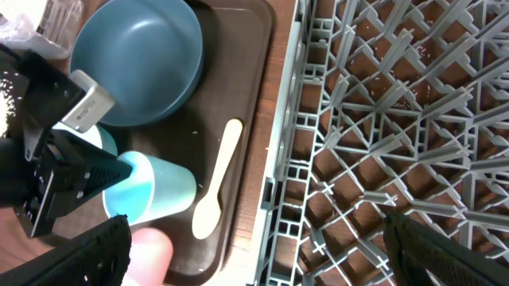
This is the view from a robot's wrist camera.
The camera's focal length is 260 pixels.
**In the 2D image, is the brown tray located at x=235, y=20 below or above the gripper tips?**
above

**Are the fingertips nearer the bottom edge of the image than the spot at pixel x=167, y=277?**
no

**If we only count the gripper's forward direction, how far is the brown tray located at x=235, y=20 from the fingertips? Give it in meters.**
about 0.354 m

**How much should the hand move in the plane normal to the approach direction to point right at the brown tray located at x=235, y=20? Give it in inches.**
1.1 in left; 3.0 in up

